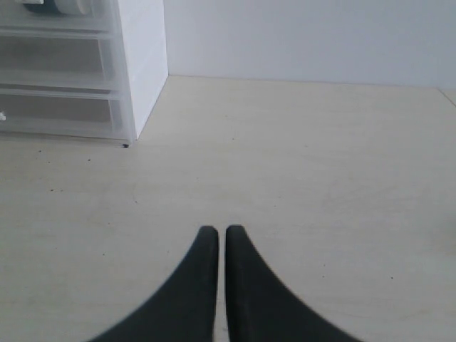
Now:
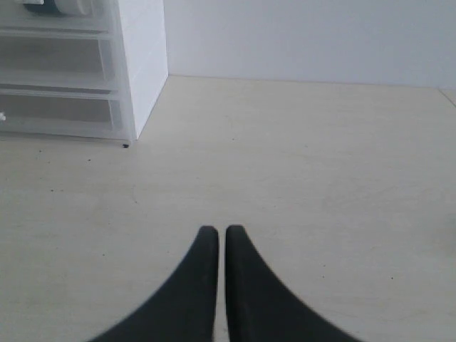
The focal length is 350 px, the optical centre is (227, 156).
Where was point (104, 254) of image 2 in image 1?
[104, 254]
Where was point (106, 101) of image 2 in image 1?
[106, 101]
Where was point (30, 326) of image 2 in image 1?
[31, 326]
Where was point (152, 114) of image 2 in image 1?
[152, 114]
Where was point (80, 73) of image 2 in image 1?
[80, 73]
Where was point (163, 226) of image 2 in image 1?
[163, 226]
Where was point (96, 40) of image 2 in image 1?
[96, 40]
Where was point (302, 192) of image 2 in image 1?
[302, 191]
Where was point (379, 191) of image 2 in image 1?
[379, 191]
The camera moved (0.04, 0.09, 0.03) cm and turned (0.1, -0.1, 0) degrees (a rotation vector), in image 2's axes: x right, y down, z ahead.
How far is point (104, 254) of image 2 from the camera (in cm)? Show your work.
In image 1: (104, 254)
Lens distortion: small
With the camera's turn undone = (104, 254) rotated by (-0.1, 0.1, 0) degrees = (105, 255)
Shift in x = 105 − 104 = 1 px, too small to triangulate
Depth ≈ 32.9 cm
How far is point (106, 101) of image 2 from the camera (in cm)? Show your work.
In image 1: (106, 101)
Lens distortion: small
With the camera's turn undone = (106, 101) rotated by (-0.1, 0.1, 0) degrees = (107, 102)
Shift in x = 107 − 106 = 1 px, too small to triangulate
Depth ≈ 45.3 cm
